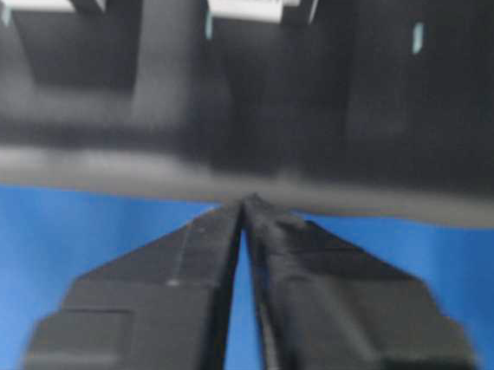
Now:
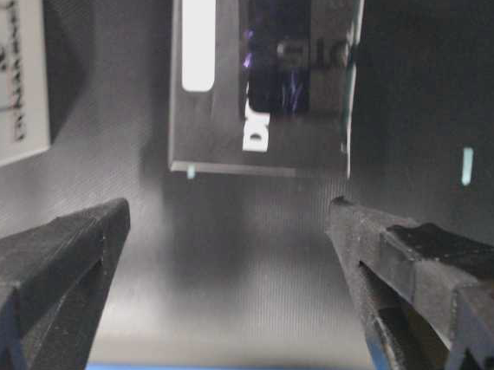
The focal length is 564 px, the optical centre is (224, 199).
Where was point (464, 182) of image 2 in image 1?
[415, 49]
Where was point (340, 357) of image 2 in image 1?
[318, 195]
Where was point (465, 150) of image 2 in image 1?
[418, 24]
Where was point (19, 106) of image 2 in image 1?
out of view
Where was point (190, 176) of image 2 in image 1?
[207, 35]
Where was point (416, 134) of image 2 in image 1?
[380, 13]
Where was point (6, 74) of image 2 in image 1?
out of view
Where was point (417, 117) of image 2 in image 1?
[380, 0]
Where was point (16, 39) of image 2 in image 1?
out of view
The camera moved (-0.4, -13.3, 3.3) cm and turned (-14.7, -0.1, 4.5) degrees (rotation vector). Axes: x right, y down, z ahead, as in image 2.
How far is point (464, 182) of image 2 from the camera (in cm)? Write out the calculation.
In image 1: (415, 49)
Lens distortion: small
Without the rotation = (415, 49) rotated by (14.7, 0.1, -4.5) degrees = (418, -139)
Disparity in y = -139 - 182 = -321 px
Pixels from centre = -139 - 199 = -338 px
Depth = (focal length × move down - pixels from centre × move ahead) / disparity = (564 × (-13.3) - (-338) × 3.3) / (-321) = (-7501.2 - (-1115.4)) / (-321) = -6385.8 / (-321) = 19.9 cm
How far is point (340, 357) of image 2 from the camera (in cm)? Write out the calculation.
In image 1: (318, 195)
Lens distortion: small
Without the rotation = (318, 195) rotated by (14.7, 0.1, -4.5) degrees = (316, 39)
Disparity in y = 39 - 357 = -318 px
Pixels from centre = 39 - 199 = -160 px
Depth = (focal length × move down - pixels from centre × move ahead) / disparity = (564 × (-13.3) - (-160) × 3.3) / (-318) = (-7501.2 - (-528)) / (-318) = -6973.2 / (-318) = 21.9 cm
